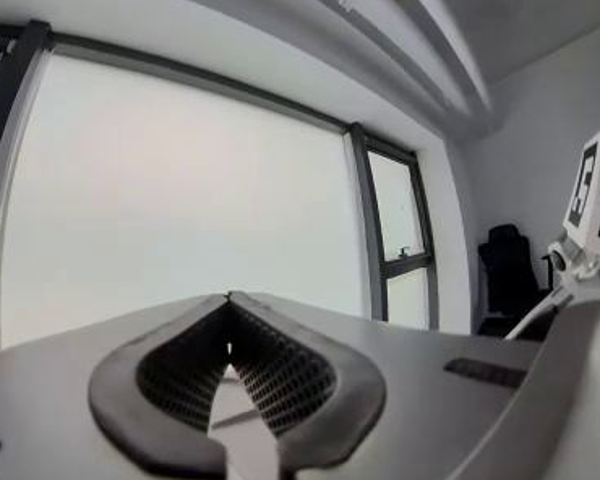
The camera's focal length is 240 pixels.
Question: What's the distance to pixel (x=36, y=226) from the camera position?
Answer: 42.6 centimeters

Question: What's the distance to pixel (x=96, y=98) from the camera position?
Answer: 52.1 centimeters

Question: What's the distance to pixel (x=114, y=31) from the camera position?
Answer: 45.2 centimeters

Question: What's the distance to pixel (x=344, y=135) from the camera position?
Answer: 146.0 centimeters

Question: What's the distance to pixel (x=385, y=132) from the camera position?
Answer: 160.5 centimeters

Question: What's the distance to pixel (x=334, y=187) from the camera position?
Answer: 133.2 centimeters

